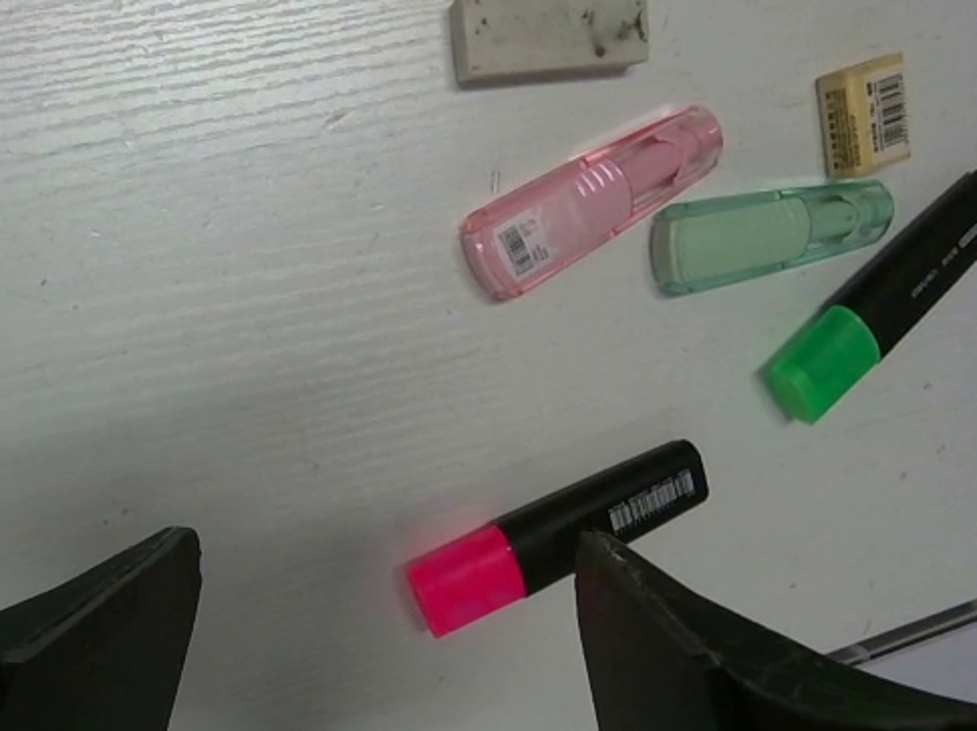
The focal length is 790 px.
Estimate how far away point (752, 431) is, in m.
0.278
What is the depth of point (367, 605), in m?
0.256
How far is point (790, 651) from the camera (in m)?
0.089
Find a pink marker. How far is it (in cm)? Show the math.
Position in the image: (593, 200)
Opposite edges: (469, 269), (719, 130)
Size in pixels = sqrt((719 - 469)**2 + (269 - 130)**2) = 286 px
True size ~ 8.7 cm
Distance = focal length * true size / size in pixels = 790 * 8.7 / 286 = 24.0 cm
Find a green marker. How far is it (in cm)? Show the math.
Position in the image: (770, 238)
Opposite edges: (763, 192), (779, 271)
Size in pixels = sqrt((779 - 763)**2 + (271 - 192)**2) = 81 px
True size ~ 2.5 cm
Distance = focal length * true size / size in pixels = 790 * 2.5 / 81 = 24.4 cm
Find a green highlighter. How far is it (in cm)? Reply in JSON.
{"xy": [895, 295], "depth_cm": 26.1}
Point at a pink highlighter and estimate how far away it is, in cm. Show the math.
Position in the image: (559, 536)
Opposite edges: (413, 606), (702, 462)
Size in pixels = sqrt((702 - 413)**2 + (606 - 462)**2) = 323 px
True size ~ 10.7 cm
Distance = focal length * true size / size in pixels = 790 * 10.7 / 323 = 26.2 cm
